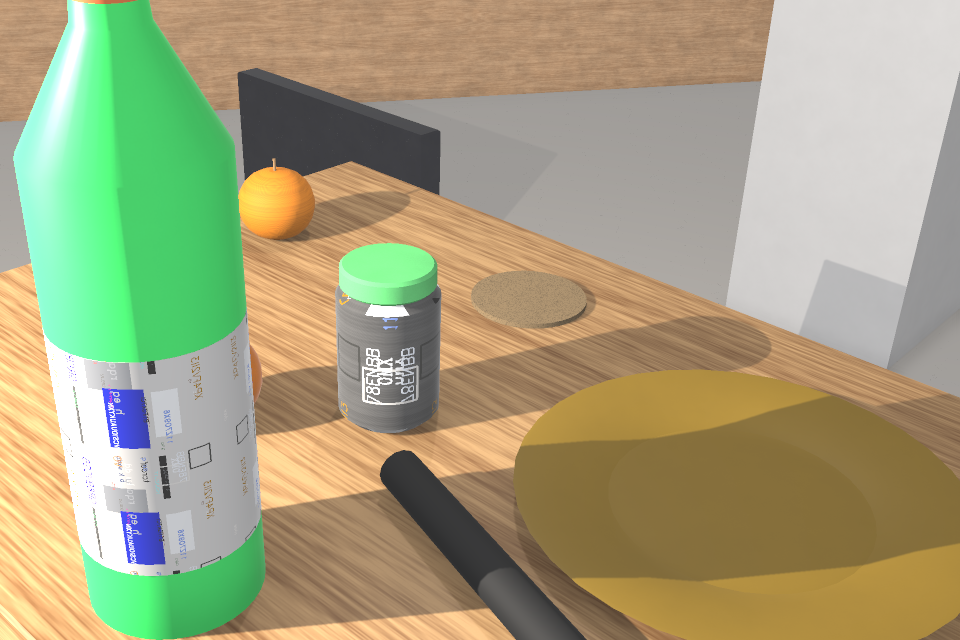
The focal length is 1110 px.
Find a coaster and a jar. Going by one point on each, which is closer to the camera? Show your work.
Coaster: at (528, 299), depth ~ 85.2 cm
Jar: at (388, 337), depth ~ 65.5 cm
Depths: 65.5 < 85.2
Closer to the camera: jar
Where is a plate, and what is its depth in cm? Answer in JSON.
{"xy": [743, 509], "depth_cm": 63.3}
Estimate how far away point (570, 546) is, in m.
0.586
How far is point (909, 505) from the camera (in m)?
0.632
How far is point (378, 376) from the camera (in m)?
0.668
